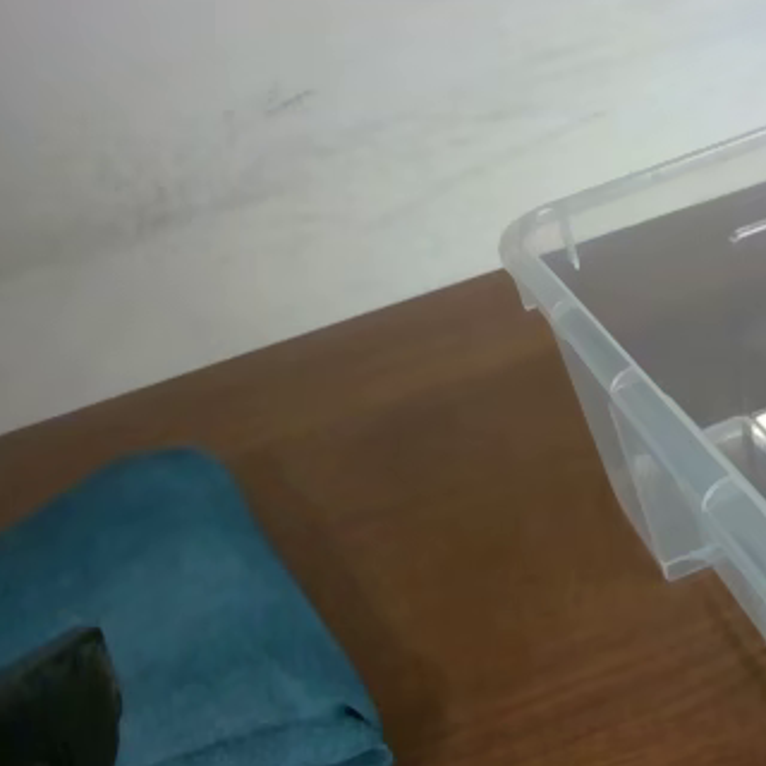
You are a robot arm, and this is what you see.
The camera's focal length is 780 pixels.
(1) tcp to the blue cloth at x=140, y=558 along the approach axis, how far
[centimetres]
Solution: 19.5
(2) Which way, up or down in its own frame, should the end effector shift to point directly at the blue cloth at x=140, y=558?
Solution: down
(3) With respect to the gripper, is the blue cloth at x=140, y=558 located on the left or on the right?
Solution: left
